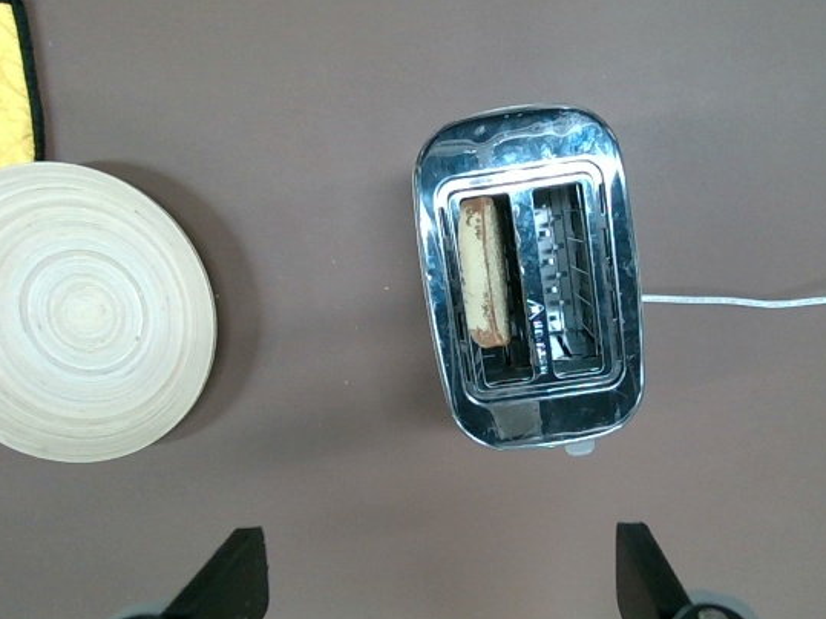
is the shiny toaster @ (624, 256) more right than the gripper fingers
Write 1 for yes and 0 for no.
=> 1
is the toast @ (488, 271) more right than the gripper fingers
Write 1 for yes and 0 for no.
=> 1
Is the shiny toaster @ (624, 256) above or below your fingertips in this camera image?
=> In the camera image, the shiny toaster @ (624, 256) is above the fingertips.
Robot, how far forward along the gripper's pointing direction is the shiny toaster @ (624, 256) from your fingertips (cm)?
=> About 27.2 centimetres.
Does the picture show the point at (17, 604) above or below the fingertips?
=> The point at (17, 604) appears below the fingertips in the picture.
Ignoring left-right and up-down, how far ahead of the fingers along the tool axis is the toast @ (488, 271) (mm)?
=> About 256 millimetres along the axis.
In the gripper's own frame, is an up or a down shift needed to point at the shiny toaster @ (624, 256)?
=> It's up.
